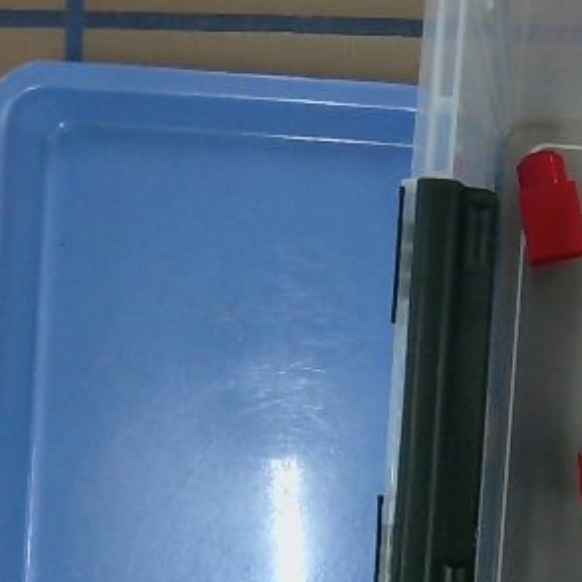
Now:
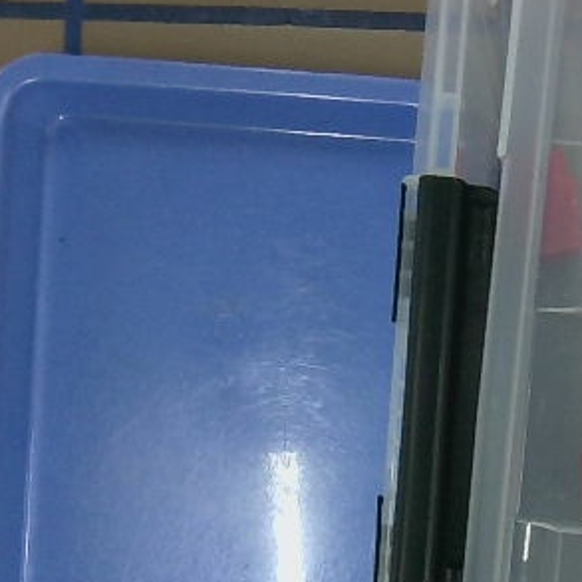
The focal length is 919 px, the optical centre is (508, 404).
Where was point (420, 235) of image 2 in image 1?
[418, 237]
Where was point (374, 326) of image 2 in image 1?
[372, 328]
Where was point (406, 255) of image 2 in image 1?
[405, 257]
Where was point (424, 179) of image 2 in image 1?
[422, 182]
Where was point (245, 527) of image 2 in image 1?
[246, 530]
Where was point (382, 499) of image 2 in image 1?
[382, 500]
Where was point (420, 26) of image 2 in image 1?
[416, 32]
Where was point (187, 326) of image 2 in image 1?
[188, 331]
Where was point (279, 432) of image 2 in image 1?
[279, 434]
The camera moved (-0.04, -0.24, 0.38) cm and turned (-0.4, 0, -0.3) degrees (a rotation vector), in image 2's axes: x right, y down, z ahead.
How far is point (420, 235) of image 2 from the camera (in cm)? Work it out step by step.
In image 1: (418, 237)
Lens distortion: small
Corrected for the turn = (418, 237) rotated by (0.4, 0, 0.3) degrees = (419, 230)
Disparity in y = 230 - 235 = -5 px, too small to triangulate
Depth by eye ≈ 34.5 cm
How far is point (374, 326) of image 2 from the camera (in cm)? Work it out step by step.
In image 1: (372, 328)
Lens distortion: small
Corrected for the turn = (372, 328) rotated by (0.4, 0, 0.3) degrees = (372, 321)
Disparity in y = 321 - 326 = -5 px, too small to triangulate
Depth by eye ≈ 52.1 cm
